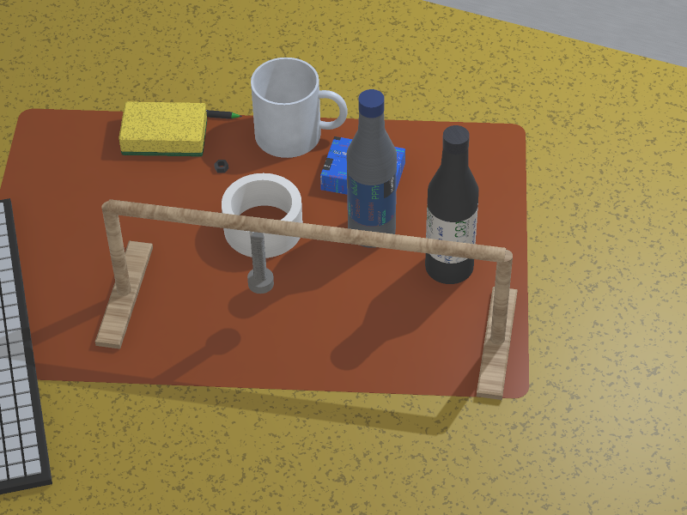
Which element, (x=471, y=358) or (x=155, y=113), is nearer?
(x=471, y=358)

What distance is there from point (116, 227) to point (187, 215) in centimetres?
9.4

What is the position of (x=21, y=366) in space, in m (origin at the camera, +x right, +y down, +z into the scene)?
(-0.377, 0.127, 2.005)

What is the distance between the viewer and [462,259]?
2.06 m

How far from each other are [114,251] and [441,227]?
0.39 metres

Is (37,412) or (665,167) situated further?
(665,167)

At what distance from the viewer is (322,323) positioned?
2.06 meters

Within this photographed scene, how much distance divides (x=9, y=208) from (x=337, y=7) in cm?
56.8

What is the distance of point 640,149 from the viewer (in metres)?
2.24

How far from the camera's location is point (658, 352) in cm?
202.6

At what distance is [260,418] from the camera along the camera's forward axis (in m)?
1.97

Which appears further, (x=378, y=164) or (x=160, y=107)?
(x=160, y=107)

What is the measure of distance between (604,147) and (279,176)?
43.4 cm

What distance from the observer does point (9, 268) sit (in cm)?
210.1

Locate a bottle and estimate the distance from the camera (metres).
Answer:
(372,170), 2.029 metres

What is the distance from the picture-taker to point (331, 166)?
2.19 metres

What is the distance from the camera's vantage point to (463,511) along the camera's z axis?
188.9cm

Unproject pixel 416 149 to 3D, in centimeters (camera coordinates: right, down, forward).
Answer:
(9.5, -14.1, 224.3)
